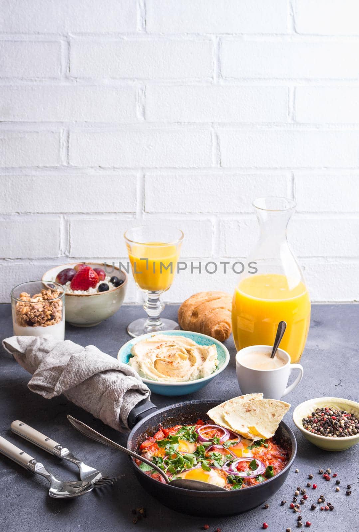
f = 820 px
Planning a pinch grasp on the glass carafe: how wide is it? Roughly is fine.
approximately 10 cm
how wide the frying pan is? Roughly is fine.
approximately 19 cm
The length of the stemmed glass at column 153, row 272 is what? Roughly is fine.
approximately 18 cm
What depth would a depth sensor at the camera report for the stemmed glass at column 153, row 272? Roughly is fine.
approximately 137 cm
